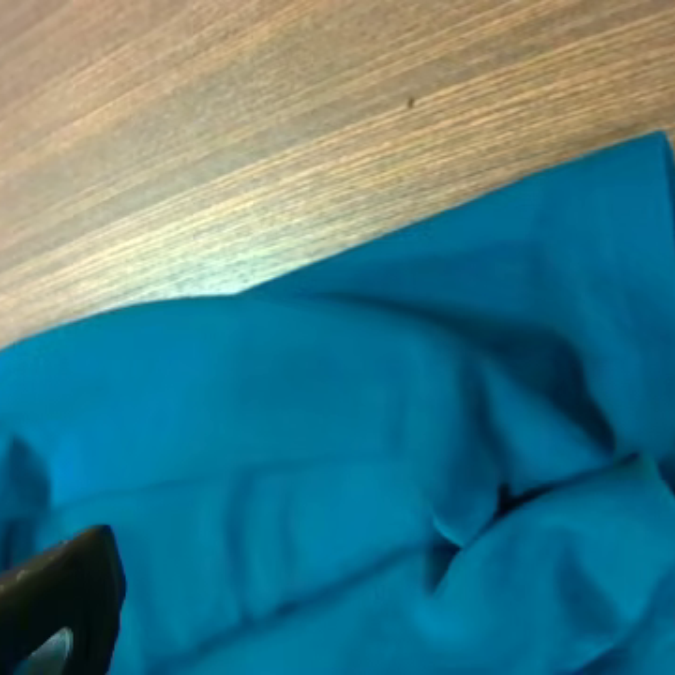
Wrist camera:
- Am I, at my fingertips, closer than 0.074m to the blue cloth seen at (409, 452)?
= no
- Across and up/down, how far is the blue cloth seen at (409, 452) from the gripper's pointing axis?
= left: 0.007m, down: 0.061m
